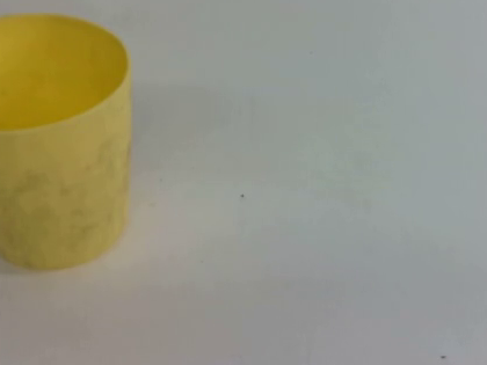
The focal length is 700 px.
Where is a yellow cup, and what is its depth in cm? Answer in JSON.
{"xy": [40, 138], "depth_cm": 23.6}
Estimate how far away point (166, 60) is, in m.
0.425
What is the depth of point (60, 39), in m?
0.289
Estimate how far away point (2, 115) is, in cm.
29.8
